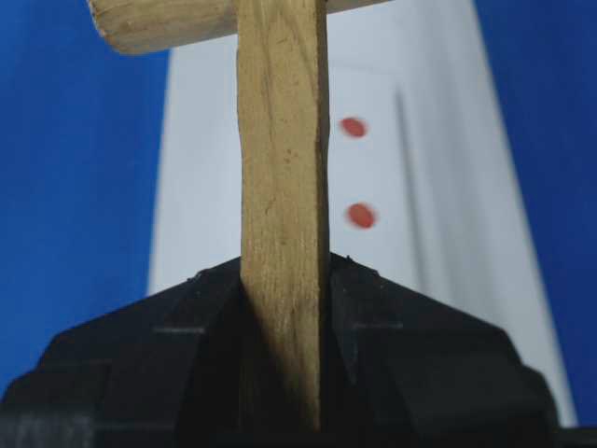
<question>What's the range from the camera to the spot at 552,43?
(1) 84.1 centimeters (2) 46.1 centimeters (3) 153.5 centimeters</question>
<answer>2</answer>
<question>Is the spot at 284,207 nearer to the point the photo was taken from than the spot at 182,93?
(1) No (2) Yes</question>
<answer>2</answer>
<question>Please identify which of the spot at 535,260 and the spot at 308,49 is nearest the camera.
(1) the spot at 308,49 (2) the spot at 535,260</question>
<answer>1</answer>
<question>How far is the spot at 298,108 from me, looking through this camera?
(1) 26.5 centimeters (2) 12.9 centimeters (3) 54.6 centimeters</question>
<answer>2</answer>
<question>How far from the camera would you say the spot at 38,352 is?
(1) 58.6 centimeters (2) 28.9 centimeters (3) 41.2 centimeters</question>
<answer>2</answer>
